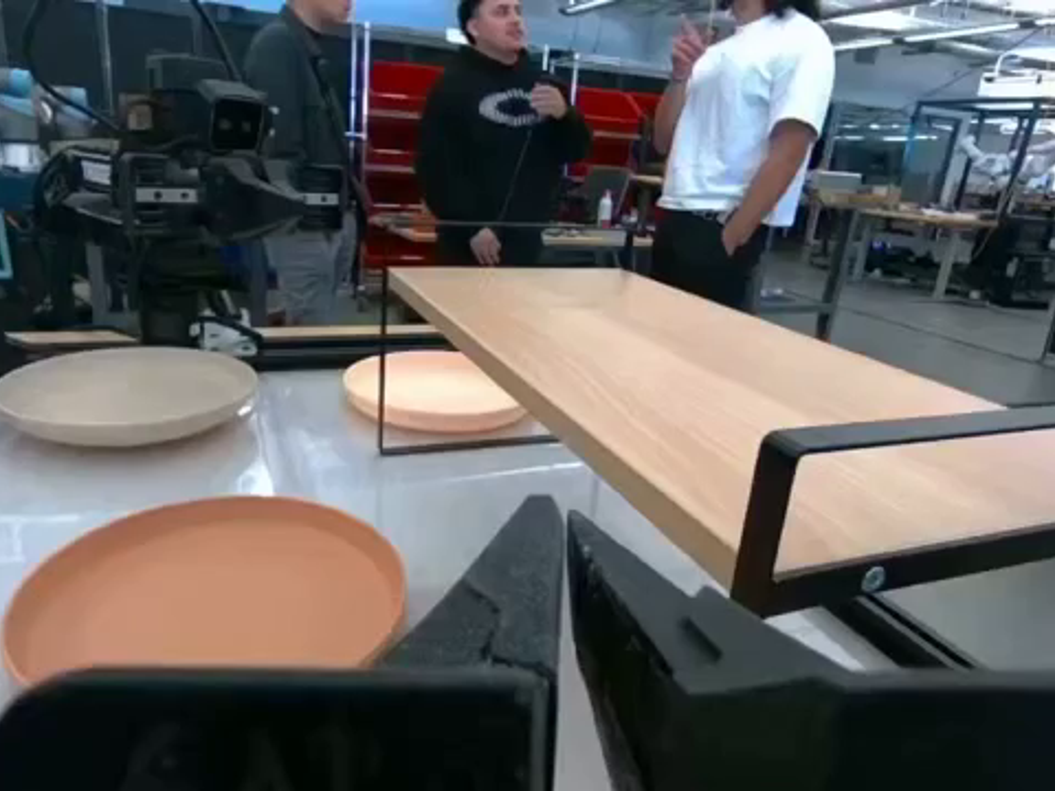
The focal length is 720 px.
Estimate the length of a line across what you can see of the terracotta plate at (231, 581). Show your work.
True size: about 17.9 cm
Edge pixels: (15, 597), (403, 576)
Apparent size = sqrt((403 - 15)^2 + (597 - 576)^2) = 389 px
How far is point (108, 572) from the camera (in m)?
0.366
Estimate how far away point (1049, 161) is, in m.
4.636
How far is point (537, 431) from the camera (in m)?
0.613
